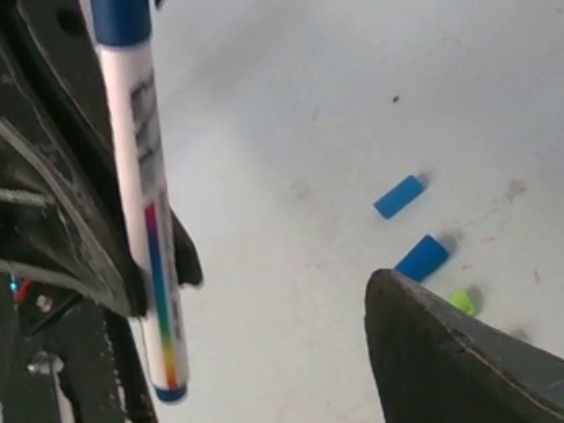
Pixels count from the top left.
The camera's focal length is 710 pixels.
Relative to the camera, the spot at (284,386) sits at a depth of 43.1 cm.
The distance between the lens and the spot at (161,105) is 65.3 cm.
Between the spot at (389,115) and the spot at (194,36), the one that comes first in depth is the spot at (389,115).
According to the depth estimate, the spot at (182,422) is 45.7 cm from the camera.
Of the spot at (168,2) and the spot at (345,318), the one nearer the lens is the spot at (345,318).
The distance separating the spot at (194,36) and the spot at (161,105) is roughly 8.2 cm.
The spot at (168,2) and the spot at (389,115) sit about 35.8 cm from each other.
